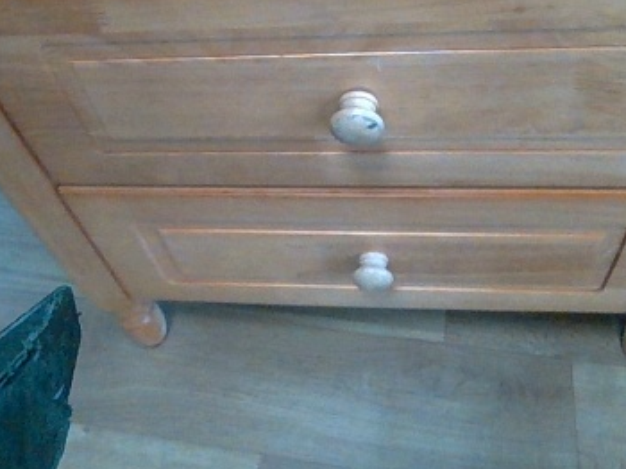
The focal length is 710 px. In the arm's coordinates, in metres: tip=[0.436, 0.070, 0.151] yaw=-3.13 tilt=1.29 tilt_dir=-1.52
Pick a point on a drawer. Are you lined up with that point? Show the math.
Drawer: at (585, 251)
Where the gripper would land if lowered straight down: below the picture
Offset right in the picture ≈ 0.121 m
Offset up in the picture ≈ 0.194 m
Picture right, in the arm's axes = (cos(yaw), sin(yaw)) = (cos(-3.13), sin(-3.13)) = (-1.000, -0.012)
Picture up, in the arm's axes = (-sin(yaw), cos(yaw)) = (0.012, -1.000)
Move = offset right × picture right + offset up × picture up = 0.121 × (-1.000, -0.012) + 0.194 × (0.012, -1.000) = (-0.119, -0.195) m
New position = tip + move = (0.436, 0.070) + (-0.119, -0.195) = (0.317, -0.125) m
Distance to move = √((-0.119)² + (-0.195)²) = 0.228 m
Lined up (within 0.02 m)? 0.228 ≥ 0.02, so no
